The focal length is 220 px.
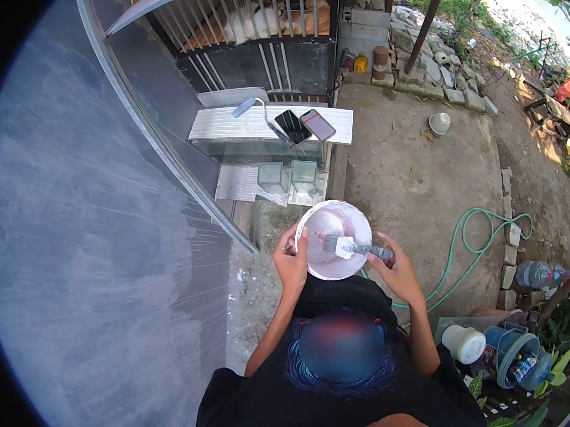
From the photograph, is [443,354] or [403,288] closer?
[403,288]

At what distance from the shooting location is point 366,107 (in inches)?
58.63

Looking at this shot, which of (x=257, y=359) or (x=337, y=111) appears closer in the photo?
(x=257, y=359)

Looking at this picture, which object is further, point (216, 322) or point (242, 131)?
point (216, 322)

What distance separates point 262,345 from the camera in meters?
0.40

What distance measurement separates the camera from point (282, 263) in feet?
1.40

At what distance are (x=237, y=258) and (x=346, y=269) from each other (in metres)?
1.13

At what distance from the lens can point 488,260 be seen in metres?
1.13

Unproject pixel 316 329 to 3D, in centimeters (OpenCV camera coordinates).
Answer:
(5.3, 21.7, 36.8)

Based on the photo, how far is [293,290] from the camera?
0.41m

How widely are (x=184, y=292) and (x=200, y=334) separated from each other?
32.7 centimetres

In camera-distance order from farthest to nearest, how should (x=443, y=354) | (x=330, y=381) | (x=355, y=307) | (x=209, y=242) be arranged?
(x=209, y=242) > (x=443, y=354) > (x=355, y=307) > (x=330, y=381)

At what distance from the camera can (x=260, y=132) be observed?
0.82 metres

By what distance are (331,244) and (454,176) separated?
1411 millimetres

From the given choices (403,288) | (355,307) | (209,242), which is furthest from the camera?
(209,242)

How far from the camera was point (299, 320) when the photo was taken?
16.04 inches

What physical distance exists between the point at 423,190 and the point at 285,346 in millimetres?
1466

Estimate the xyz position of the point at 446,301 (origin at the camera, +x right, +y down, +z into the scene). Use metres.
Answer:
(1.155, 0.648, 1.186)

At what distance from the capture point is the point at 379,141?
1.46 metres

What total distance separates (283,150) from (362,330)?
82.1 centimetres

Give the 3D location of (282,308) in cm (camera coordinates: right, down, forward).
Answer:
(-0.8, 18.9, 41.4)

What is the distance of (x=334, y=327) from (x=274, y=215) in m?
1.16

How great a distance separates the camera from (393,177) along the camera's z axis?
1.39 m
